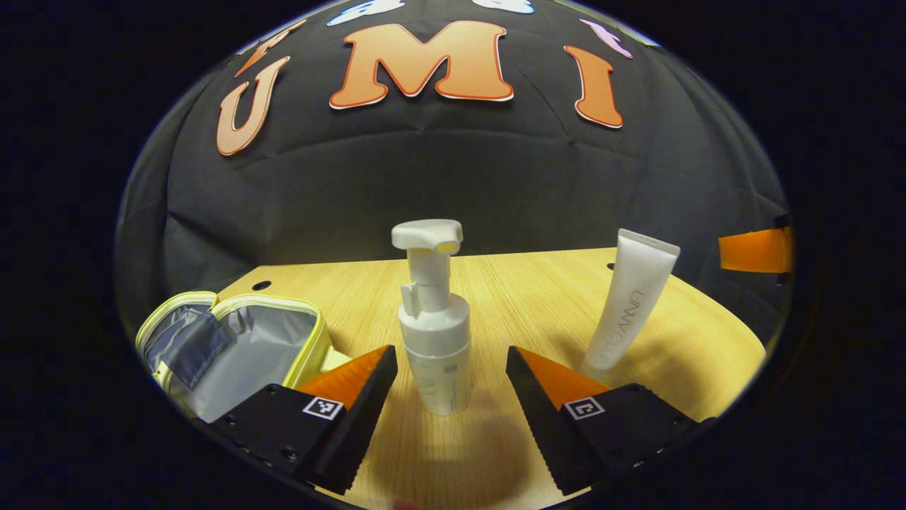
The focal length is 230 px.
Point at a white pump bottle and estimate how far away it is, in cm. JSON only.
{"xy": [434, 333], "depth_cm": 11.6}
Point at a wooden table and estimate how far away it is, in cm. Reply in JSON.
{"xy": [509, 290], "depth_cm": 39.8}
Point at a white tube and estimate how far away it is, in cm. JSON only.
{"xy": [631, 305], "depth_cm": 14.2}
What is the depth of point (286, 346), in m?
0.23
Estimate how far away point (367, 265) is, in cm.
51.7
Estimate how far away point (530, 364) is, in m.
0.12
